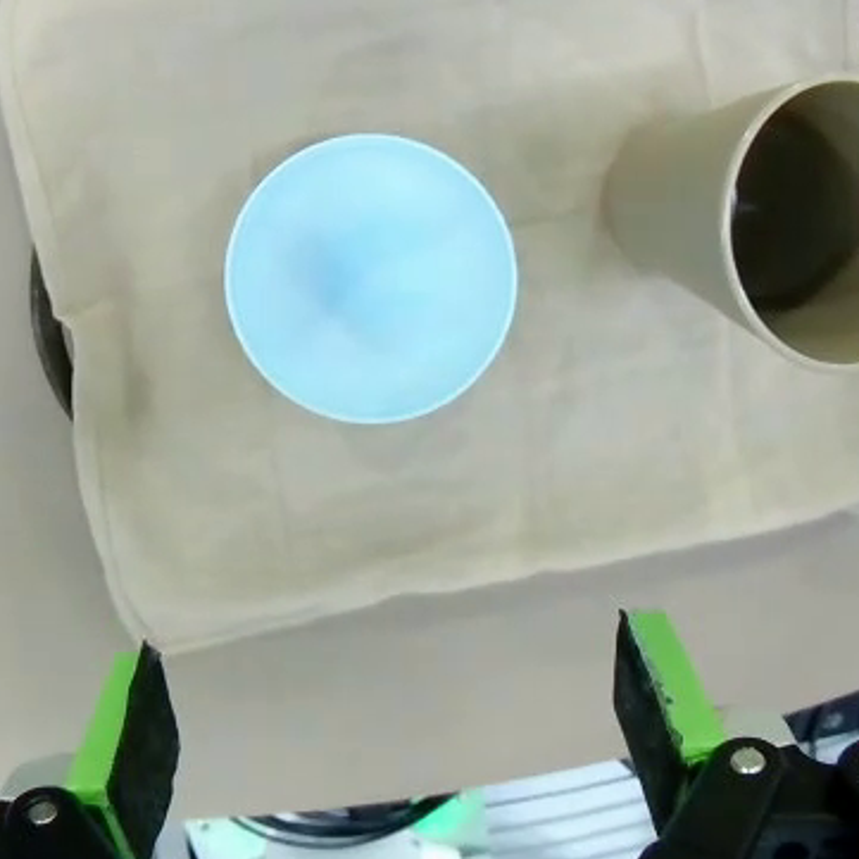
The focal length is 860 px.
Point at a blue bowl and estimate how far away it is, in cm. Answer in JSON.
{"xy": [370, 262], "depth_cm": 36.3}
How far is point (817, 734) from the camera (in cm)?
59.3
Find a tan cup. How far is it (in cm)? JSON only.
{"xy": [798, 203], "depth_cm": 32.0}
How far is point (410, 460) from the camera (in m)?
0.403
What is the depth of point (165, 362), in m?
0.398
